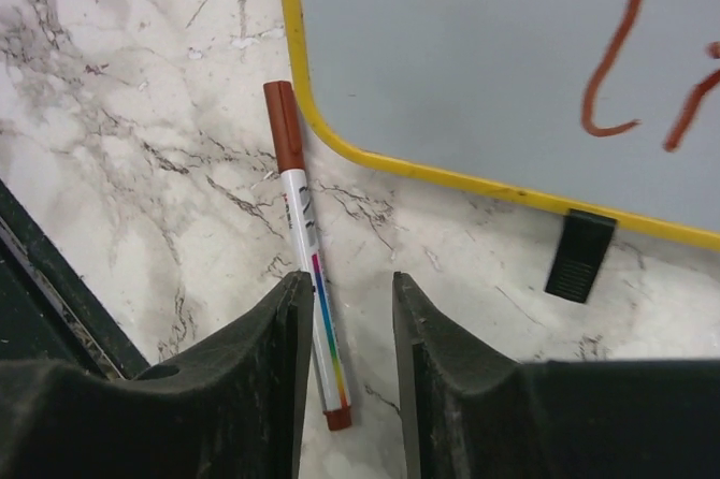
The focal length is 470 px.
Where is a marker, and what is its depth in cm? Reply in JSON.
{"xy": [278, 89], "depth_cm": 19.3}
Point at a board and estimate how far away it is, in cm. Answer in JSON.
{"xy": [601, 89], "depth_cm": 11.5}
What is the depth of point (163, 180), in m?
0.21
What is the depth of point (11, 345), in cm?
21.2
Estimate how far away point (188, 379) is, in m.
0.07
